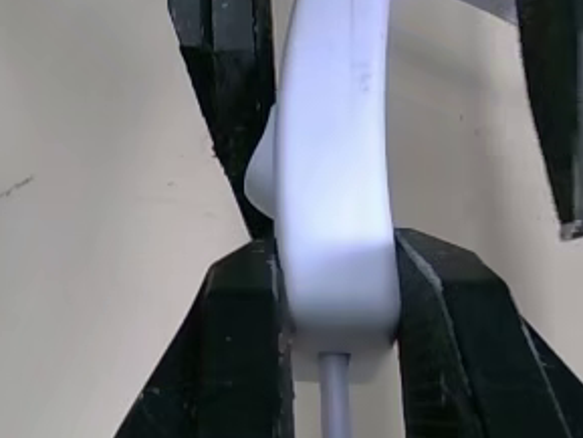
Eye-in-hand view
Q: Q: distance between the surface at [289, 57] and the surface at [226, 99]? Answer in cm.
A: 2.4cm
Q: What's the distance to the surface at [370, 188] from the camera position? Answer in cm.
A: 9.1cm
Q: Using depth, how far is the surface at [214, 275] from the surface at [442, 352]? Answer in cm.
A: 2.5cm
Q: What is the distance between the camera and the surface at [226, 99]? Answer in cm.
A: 12.3cm
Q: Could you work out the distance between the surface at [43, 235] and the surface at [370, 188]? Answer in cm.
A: 14.2cm
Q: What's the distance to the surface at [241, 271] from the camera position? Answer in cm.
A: 8.3cm
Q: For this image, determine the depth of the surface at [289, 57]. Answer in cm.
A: 10.0cm
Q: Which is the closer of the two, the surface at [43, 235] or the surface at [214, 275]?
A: the surface at [214, 275]
